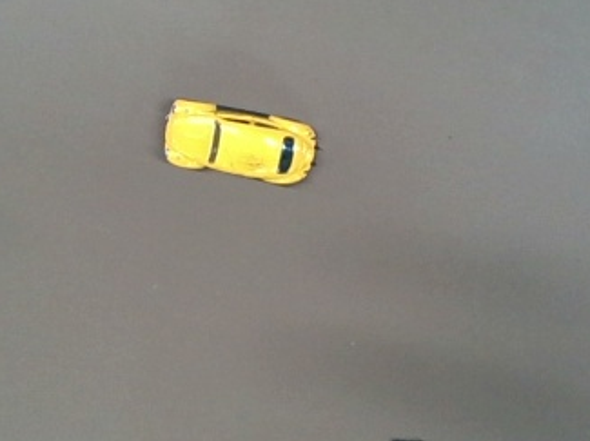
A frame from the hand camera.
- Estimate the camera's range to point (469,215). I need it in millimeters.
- roughly 524 millimeters
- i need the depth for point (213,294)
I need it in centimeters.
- roughly 53.7 centimeters
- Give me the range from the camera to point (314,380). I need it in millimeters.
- roughly 552 millimeters
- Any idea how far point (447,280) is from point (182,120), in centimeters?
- roughly 22.8 centimeters
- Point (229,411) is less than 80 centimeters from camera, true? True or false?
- true
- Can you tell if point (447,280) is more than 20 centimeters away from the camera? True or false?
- true
